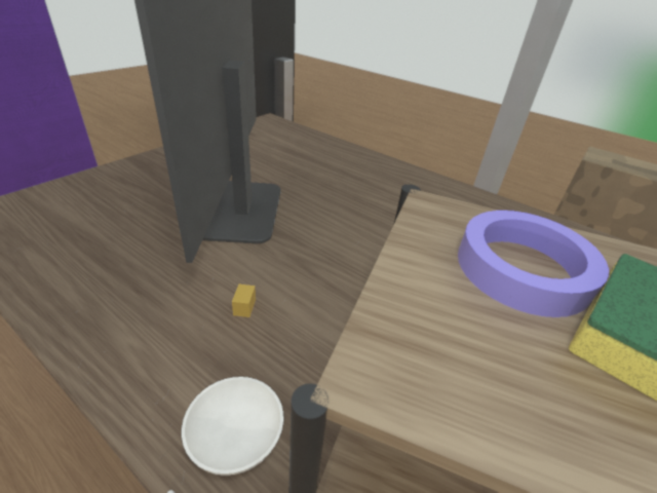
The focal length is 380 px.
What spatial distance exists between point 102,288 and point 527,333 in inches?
22.96

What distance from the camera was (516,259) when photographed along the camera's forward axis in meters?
0.320

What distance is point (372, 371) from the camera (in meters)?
0.223

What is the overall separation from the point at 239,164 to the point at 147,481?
1.622ft

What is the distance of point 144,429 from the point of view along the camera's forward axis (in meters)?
0.420

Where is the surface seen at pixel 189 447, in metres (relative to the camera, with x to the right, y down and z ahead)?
(-0.141, 0.204, 0.386)

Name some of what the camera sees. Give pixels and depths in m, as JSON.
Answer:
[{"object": "monitor", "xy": [207, 117], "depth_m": 0.537}, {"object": "block", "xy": [243, 300], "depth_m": 0.546}, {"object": "bowl", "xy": [232, 425], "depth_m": 0.427}]

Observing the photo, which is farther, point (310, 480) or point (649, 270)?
point (649, 270)

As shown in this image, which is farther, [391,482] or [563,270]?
[391,482]

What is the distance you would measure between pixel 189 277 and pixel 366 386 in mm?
473

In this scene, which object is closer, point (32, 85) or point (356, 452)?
point (356, 452)

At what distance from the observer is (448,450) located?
189 millimetres

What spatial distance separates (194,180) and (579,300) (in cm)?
43.6

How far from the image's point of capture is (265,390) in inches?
17.32

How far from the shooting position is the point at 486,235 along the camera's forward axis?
12.82 inches

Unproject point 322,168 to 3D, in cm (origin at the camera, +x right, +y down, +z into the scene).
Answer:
(-1.4, -19.7, 96.7)

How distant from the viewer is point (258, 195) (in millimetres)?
819

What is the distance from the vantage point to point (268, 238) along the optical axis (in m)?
0.705
